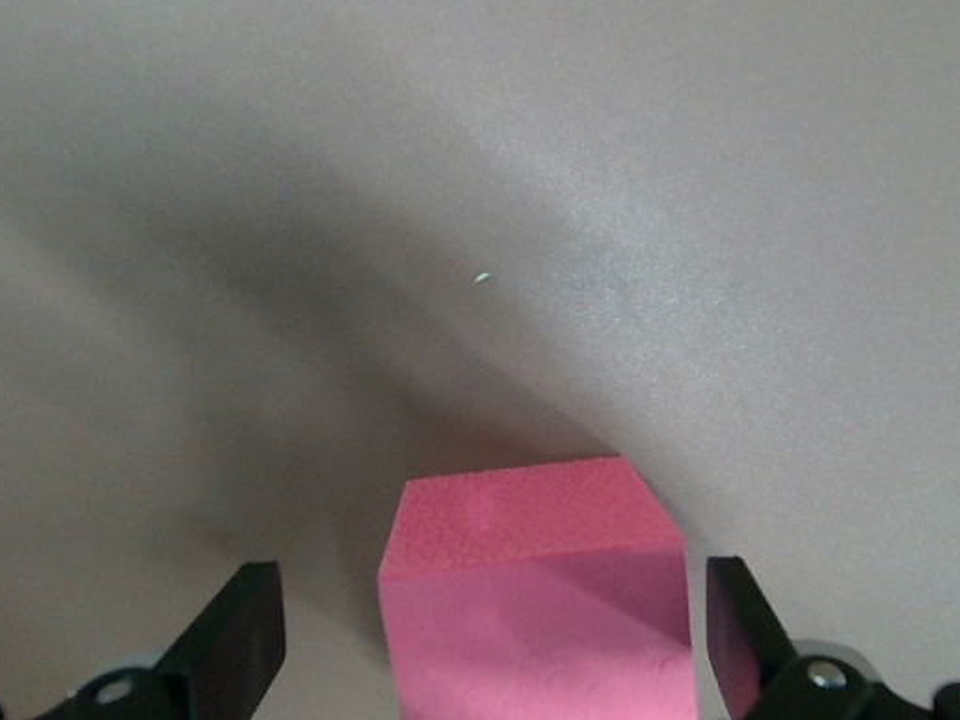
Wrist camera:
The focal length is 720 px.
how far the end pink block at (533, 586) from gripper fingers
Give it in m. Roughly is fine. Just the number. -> 0.04
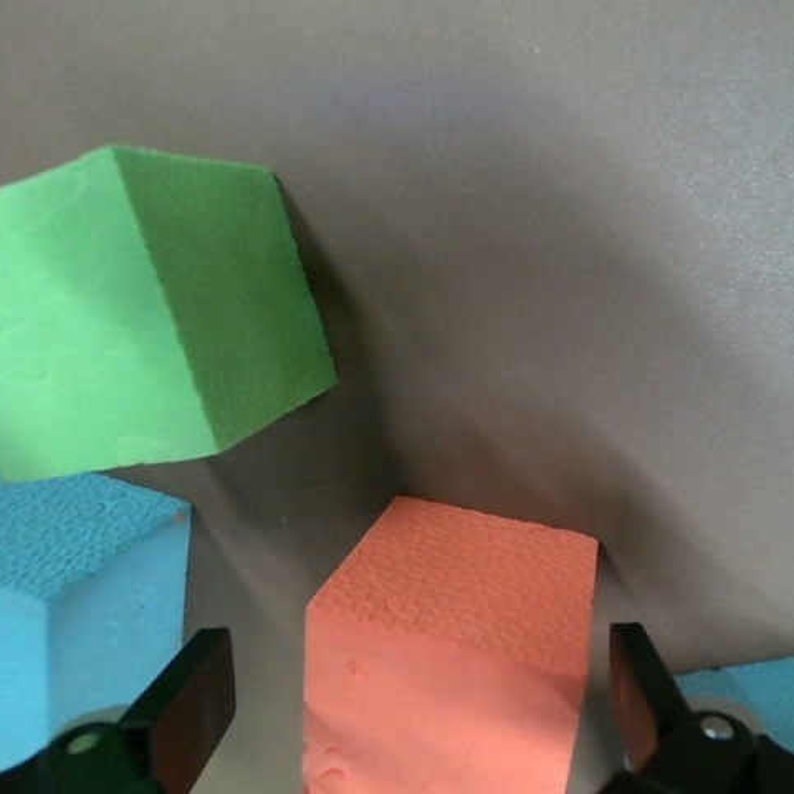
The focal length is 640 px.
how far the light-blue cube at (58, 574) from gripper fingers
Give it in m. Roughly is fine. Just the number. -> 0.09
